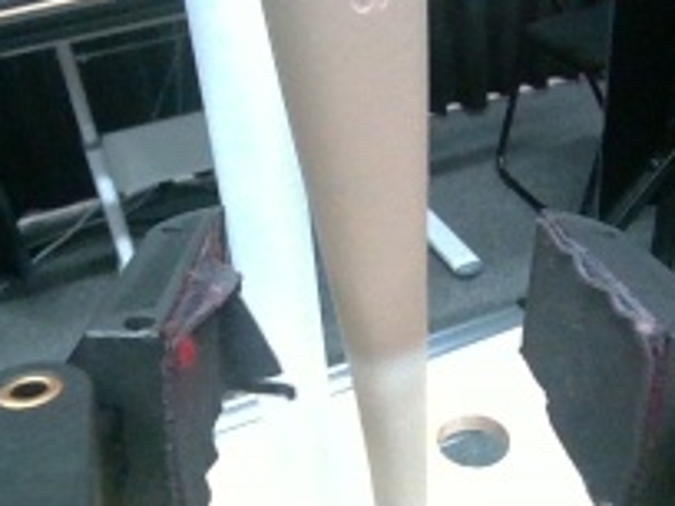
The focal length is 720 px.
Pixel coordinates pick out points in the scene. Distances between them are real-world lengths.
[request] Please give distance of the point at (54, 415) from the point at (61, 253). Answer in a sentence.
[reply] I get 1.97m.
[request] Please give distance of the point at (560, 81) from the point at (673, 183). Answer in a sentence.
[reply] I get 1.21m.
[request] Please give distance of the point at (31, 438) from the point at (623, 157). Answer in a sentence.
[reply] I get 1.71m.
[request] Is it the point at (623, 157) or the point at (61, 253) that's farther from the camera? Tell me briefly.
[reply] The point at (61, 253), I'd say.
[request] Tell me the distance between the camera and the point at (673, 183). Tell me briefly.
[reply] Approximately 1.56m.
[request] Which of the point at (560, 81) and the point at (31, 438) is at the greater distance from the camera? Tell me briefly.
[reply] The point at (560, 81), by depth.
